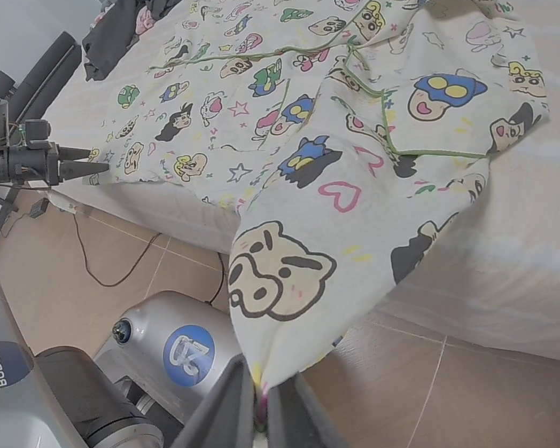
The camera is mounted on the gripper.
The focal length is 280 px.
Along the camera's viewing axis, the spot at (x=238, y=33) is 366 millimeters out.
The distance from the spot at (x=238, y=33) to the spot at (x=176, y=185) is 259 millimeters.
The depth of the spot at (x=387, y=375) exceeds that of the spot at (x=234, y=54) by 157 millimeters.
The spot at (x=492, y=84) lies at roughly 169 millimeters from the camera.
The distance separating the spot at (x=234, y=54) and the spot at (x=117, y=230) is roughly 935 millimeters.
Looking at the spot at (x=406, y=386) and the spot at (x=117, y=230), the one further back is the spot at (x=117, y=230).
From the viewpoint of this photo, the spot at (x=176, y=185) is 312 millimeters away.
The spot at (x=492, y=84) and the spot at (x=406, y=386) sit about 524 millimeters from each other.
